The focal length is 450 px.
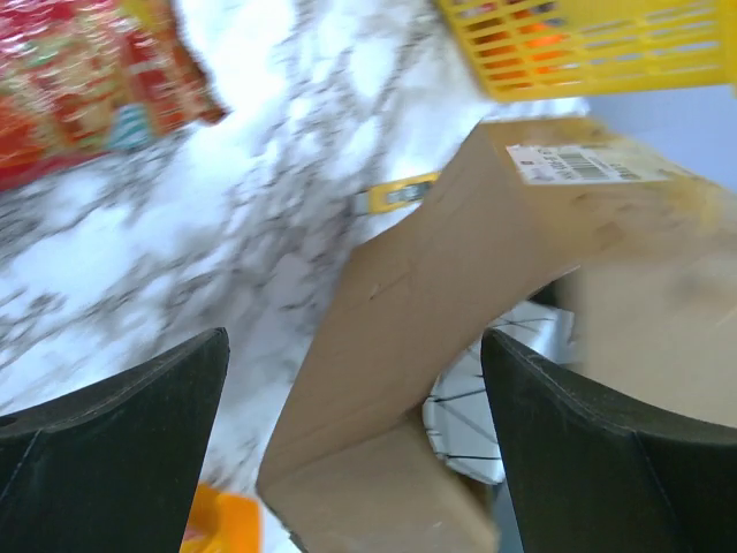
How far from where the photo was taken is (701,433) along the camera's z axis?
0.064 m

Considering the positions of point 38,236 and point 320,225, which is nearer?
point 38,236

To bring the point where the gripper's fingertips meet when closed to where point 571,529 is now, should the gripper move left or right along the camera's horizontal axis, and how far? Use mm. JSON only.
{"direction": "right", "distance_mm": 44}

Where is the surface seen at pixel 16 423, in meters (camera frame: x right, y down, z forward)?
(-0.059, 0.024, 0.074)

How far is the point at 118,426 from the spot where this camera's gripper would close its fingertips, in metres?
0.077

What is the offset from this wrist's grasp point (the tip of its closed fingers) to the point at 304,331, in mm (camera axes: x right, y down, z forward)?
(-45, 19, 197)

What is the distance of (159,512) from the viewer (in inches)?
4.03

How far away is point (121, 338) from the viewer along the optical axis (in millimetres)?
256

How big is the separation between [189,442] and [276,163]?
0.238 m

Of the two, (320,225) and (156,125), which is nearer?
(156,125)

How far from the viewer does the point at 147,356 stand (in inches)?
10.49

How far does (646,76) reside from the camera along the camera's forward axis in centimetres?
37.3

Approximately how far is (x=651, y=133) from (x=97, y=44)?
801 millimetres

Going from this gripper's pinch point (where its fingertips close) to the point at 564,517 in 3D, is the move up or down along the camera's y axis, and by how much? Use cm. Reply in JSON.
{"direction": "down", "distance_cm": 2.7}

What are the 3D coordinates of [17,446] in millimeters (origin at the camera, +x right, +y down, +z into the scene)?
(-49, 23, 62)

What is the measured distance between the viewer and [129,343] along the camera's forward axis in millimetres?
259

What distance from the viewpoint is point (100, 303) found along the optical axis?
247 mm

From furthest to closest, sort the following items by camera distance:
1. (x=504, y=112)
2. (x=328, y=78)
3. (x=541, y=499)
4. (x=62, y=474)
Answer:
(x=504, y=112), (x=328, y=78), (x=541, y=499), (x=62, y=474)

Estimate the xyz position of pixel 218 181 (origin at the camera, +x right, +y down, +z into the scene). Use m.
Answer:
(-0.099, -0.065, 0.290)

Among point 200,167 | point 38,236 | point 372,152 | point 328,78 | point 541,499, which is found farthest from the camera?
point 372,152

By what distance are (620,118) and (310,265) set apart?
655mm

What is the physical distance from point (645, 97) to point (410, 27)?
0.487m

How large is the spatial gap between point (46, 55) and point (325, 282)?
0.219 meters

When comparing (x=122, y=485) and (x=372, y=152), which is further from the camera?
(x=372, y=152)

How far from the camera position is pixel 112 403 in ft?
0.280

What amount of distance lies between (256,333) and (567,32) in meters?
0.354

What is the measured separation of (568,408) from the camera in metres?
0.084
